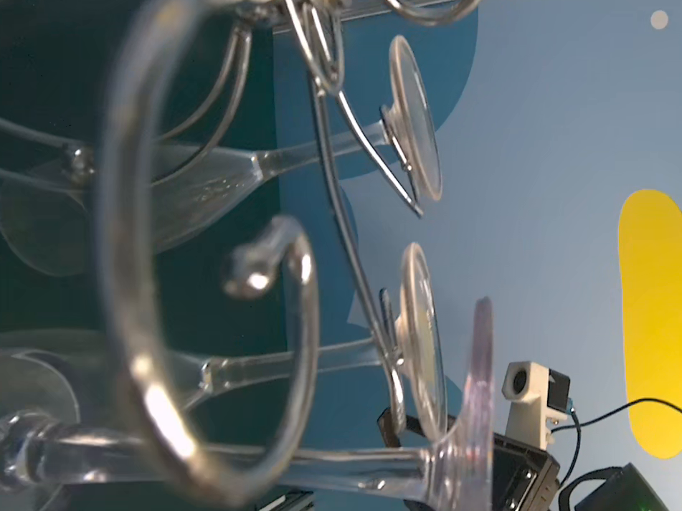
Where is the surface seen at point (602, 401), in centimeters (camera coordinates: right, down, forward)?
(37.3, 19.6, 60.9)

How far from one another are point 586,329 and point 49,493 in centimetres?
65.4

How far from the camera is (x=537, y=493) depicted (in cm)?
27.2

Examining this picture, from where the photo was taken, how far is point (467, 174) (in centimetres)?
73.3

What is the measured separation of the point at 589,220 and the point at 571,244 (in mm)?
42

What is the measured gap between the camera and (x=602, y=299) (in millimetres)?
627

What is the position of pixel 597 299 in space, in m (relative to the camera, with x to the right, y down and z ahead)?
(0.371, 0.059, 0.630)

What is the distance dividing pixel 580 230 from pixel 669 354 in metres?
0.208

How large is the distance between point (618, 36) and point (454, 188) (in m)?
0.318

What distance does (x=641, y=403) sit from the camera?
0.587 metres

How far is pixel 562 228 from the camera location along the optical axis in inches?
26.12

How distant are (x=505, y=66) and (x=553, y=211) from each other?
224mm

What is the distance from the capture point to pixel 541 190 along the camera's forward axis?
2.243 ft

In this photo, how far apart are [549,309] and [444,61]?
396 millimetres

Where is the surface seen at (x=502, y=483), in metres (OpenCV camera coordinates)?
(0.102, 0.136, 0.280)

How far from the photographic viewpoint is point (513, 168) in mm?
705

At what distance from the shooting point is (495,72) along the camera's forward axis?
0.735 metres

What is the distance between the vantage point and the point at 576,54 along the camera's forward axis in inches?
27.01
